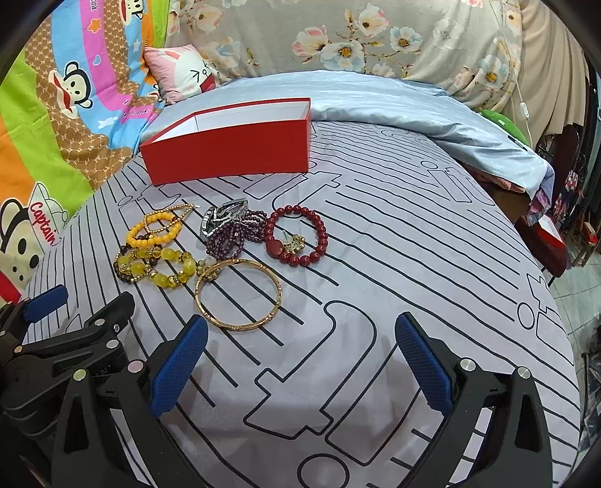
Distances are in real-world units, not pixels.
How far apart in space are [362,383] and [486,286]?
0.129 meters

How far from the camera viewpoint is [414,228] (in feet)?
0.629

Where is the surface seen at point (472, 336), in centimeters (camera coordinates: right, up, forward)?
(11.6, -5.7, 11.9)

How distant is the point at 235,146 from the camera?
0.241 meters

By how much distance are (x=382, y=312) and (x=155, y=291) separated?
0.170 m

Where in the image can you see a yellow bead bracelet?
(150,234)

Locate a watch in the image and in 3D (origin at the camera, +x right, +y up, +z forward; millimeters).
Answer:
[222,217], at (-73, 32, 202)

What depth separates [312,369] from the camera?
11.7 centimetres

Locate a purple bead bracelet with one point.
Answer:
(233, 234)

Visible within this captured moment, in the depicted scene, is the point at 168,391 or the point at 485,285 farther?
the point at 485,285

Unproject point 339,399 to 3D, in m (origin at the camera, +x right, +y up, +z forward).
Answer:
(0.019, -0.077, 0.104)

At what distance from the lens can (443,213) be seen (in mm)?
206

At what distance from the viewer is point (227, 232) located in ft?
0.606

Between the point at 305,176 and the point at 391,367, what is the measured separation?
21.7cm

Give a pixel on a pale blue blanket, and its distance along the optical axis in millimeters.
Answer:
(375,101), 495 millimeters

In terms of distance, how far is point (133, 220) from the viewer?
22.5cm

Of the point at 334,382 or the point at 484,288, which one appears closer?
the point at 334,382

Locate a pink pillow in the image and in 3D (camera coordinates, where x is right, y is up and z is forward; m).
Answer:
(180,71), at (-0.533, 0.794, 0.679)

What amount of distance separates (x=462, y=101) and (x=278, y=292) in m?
1.358

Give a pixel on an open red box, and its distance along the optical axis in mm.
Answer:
[229,154], 248 mm

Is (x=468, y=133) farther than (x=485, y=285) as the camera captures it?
Yes

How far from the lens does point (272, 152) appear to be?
0.811ft

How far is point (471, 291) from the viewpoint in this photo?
143 millimetres
